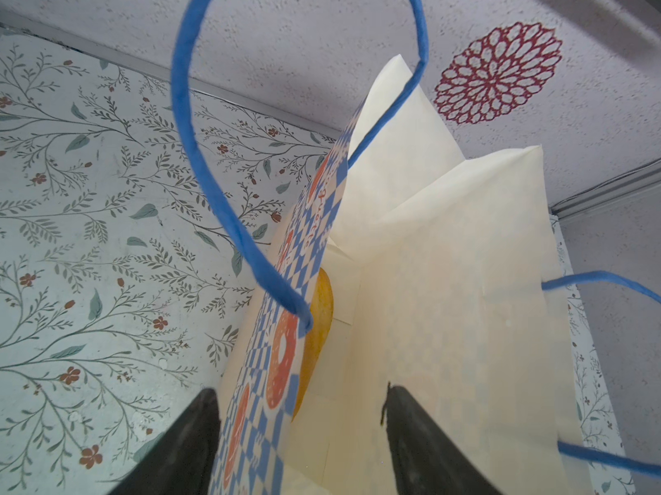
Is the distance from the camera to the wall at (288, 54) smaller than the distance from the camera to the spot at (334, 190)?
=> no
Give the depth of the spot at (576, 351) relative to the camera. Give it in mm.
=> 611 mm
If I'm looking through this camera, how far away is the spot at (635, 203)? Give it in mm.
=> 677 mm
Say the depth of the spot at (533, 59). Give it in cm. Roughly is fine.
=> 44 cm
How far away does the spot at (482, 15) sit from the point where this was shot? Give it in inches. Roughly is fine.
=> 15 in
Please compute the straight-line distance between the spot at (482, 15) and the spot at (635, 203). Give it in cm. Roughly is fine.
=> 59 cm
